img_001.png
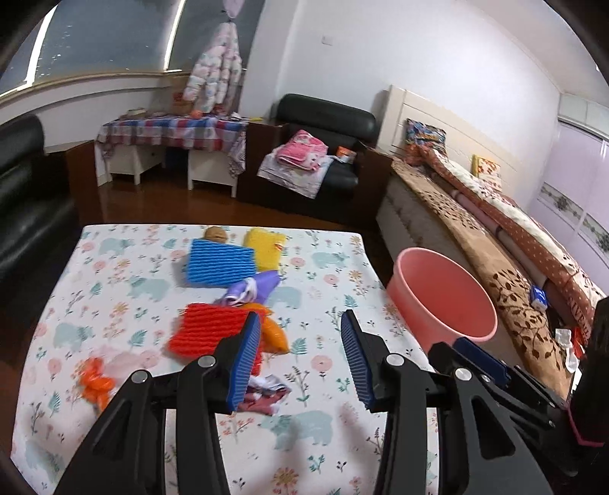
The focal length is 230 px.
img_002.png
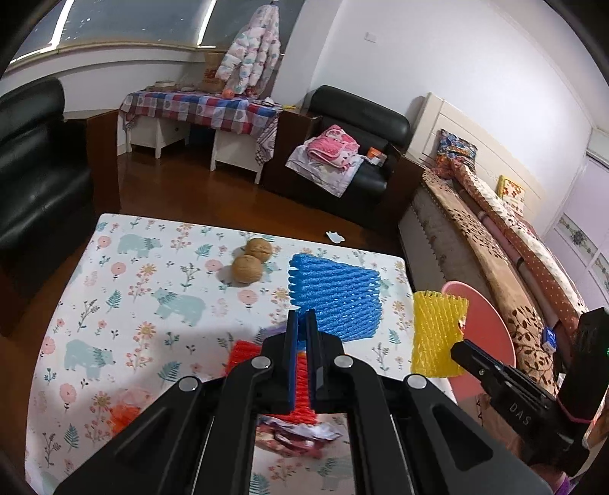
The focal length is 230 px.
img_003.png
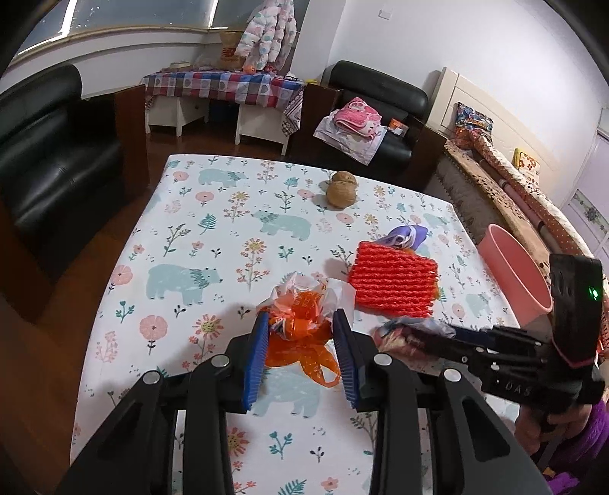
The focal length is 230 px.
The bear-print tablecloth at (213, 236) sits 0.22 m from the camera.
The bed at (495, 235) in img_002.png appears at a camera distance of 0.84 m.
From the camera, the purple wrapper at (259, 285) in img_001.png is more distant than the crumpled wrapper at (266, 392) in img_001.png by 0.08 m.
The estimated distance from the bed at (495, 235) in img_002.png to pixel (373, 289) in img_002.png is 1.10 m.
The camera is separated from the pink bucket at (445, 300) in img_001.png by 0.43 m.
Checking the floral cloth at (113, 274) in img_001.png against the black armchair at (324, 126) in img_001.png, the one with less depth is the floral cloth.
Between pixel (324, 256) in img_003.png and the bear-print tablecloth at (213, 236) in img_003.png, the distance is 0.11 m.
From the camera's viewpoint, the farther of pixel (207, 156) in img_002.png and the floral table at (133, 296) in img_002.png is pixel (207, 156) in img_002.png.
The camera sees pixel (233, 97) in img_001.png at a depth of 1.46 m.
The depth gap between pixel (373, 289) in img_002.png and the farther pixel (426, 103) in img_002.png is 1.21 m.
